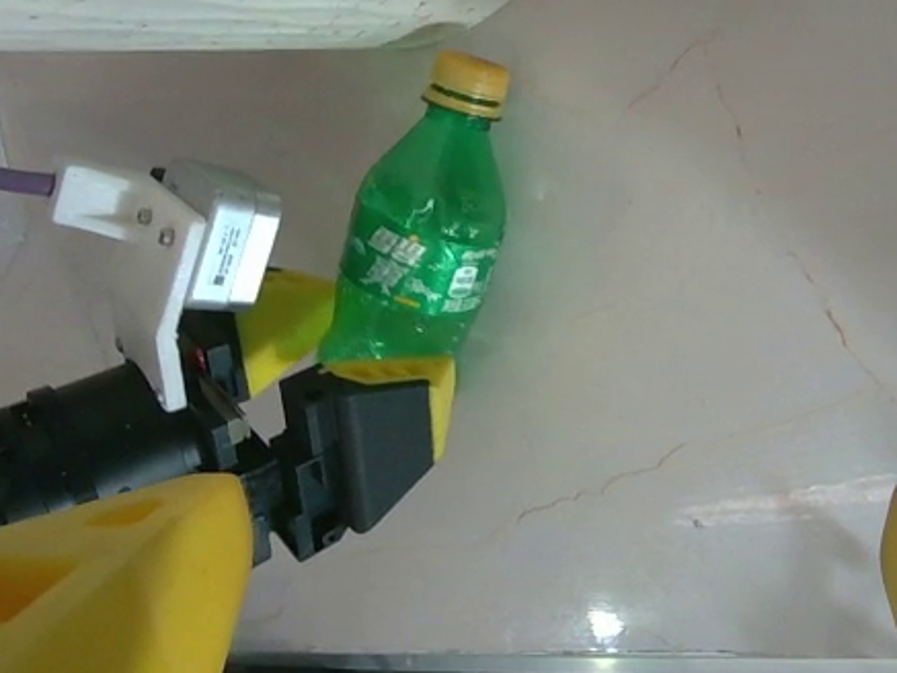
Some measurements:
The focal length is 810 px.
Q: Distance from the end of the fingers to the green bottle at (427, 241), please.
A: about 217 millimeters
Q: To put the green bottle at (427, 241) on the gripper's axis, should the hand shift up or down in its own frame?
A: down
